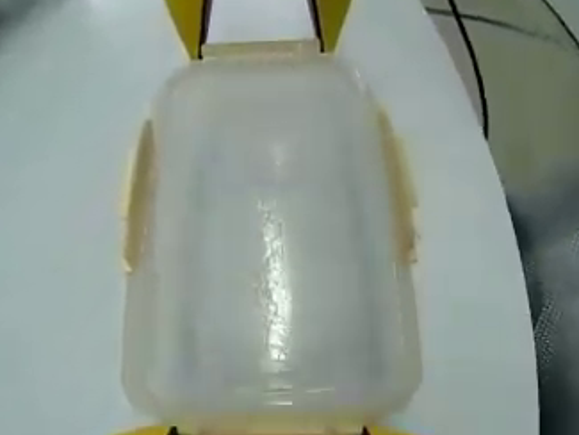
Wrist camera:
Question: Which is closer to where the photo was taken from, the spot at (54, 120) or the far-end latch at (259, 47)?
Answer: the far-end latch at (259, 47)

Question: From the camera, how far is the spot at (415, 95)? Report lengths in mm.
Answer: 281 millimetres

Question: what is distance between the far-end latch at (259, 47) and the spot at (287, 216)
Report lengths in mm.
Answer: 90 millimetres

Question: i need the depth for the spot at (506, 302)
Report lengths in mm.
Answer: 204 millimetres

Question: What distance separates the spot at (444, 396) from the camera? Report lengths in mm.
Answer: 180 millimetres

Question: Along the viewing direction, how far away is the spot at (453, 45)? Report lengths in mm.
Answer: 1526 millimetres

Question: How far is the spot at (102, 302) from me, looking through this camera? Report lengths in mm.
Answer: 205 millimetres

